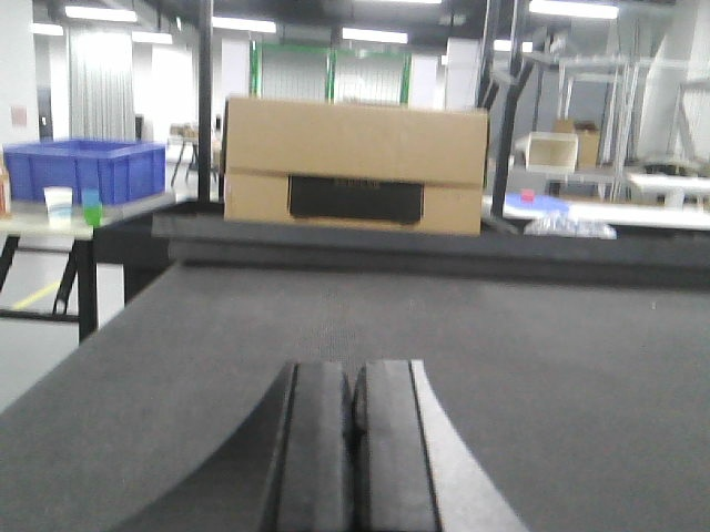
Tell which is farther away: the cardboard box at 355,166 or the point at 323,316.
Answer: the cardboard box at 355,166
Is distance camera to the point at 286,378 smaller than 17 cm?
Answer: yes
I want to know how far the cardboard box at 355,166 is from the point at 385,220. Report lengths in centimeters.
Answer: 10.6 cm
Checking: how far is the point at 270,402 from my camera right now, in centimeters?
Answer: 9.7 cm
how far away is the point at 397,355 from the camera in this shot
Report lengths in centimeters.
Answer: 62.2 cm
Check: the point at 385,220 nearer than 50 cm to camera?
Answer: no
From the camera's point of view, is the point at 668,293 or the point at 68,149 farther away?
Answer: the point at 68,149
